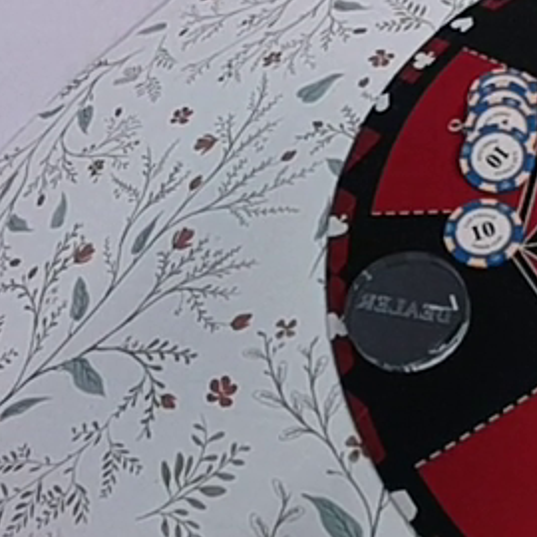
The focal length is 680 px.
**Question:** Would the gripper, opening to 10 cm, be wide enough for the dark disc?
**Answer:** yep

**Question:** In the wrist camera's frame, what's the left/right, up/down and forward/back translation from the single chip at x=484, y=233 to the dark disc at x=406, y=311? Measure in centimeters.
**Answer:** left by 4.0 cm, down by 3.8 cm, back by 1.6 cm

